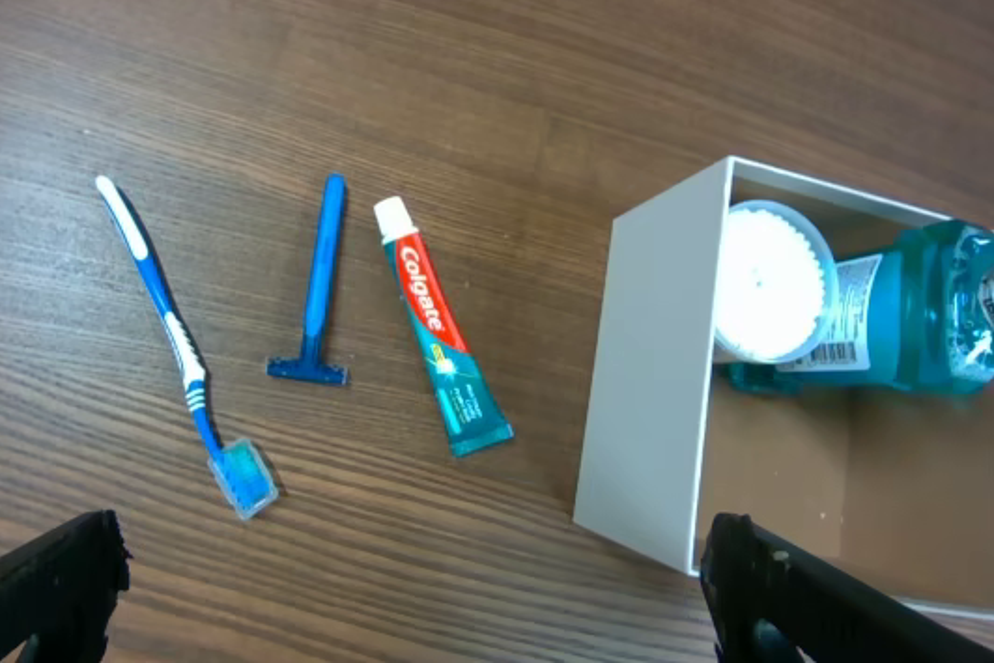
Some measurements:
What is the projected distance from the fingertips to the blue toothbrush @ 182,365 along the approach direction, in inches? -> 7.7 in.
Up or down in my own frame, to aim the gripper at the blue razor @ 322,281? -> Down.
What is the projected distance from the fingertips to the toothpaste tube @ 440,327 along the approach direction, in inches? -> 8.7 in.
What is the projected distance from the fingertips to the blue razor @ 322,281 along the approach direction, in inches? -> 9.1 in.
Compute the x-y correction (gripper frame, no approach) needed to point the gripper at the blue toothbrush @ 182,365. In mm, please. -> Left 117 mm and down 78 mm.
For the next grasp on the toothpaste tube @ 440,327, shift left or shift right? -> Right.
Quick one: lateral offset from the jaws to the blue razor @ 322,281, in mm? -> Left 49 mm.
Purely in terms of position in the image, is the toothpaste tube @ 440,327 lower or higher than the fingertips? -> Higher.
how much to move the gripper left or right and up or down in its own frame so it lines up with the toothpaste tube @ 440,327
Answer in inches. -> Right 0.5 in and down 2.7 in.
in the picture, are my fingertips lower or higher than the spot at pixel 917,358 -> Lower.
